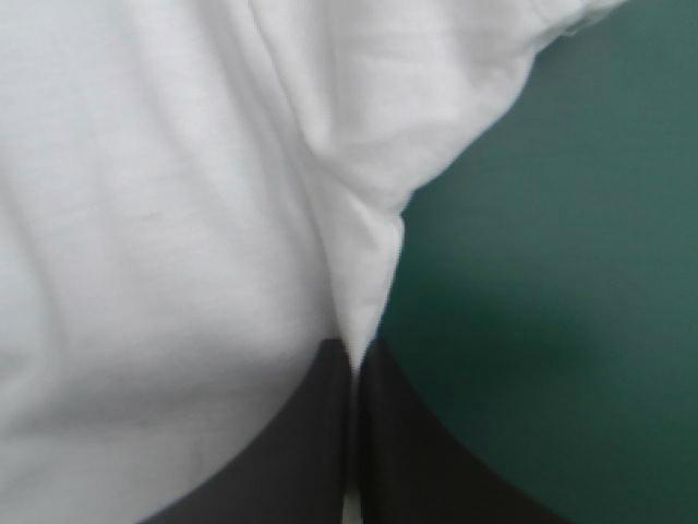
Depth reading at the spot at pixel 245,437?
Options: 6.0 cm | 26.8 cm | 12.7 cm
12.7 cm

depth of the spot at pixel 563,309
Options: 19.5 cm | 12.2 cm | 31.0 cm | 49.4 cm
12.2 cm

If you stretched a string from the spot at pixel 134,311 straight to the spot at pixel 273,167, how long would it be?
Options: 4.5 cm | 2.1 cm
4.5 cm

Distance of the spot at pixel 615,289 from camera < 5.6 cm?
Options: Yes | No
No

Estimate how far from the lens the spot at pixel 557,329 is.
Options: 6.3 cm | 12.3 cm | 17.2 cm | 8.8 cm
12.3 cm

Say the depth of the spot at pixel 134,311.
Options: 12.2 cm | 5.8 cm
12.2 cm

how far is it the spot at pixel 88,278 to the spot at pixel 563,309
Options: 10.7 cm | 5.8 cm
10.7 cm

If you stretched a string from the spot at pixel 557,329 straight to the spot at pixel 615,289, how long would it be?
1.5 cm

